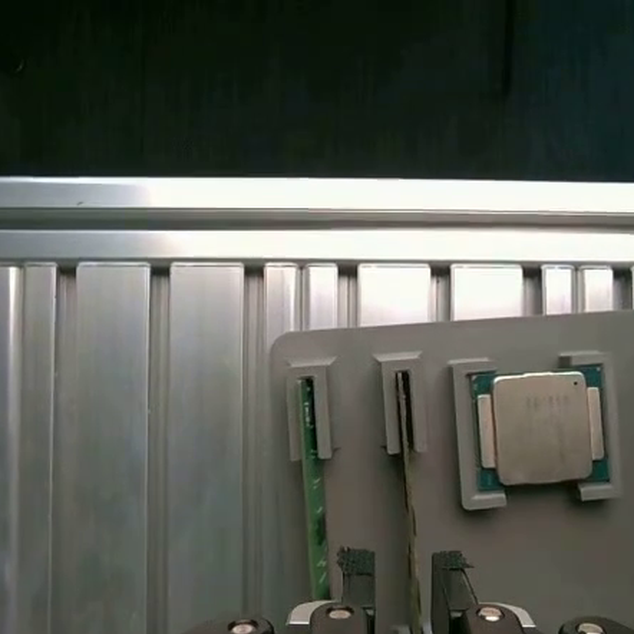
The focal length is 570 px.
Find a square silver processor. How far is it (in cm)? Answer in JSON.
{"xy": [541, 408], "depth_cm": 22.1}
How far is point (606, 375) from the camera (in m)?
0.23
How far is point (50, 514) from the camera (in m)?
0.24
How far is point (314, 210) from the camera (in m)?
0.24
